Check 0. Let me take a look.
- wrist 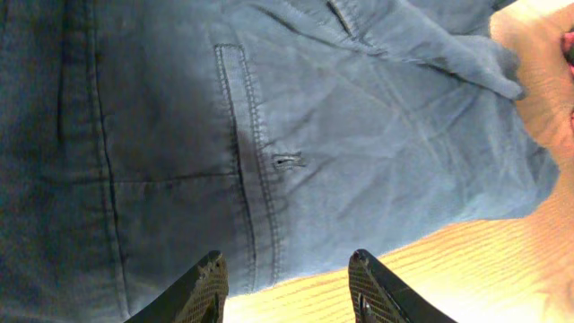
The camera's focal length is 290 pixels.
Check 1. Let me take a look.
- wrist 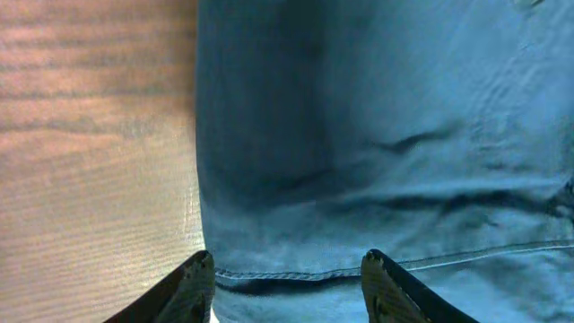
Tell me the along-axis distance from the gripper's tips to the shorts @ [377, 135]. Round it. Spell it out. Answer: Nine centimetres
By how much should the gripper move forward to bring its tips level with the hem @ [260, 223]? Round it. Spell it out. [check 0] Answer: Four centimetres
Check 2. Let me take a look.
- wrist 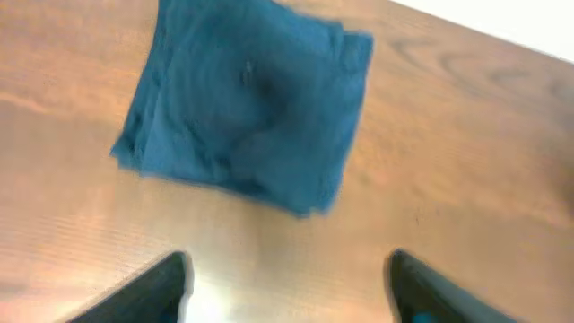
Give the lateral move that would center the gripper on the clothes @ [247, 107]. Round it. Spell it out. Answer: Left by five centimetres
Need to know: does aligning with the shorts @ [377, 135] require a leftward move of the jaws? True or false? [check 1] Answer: False
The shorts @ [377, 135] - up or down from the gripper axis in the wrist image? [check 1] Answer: Up
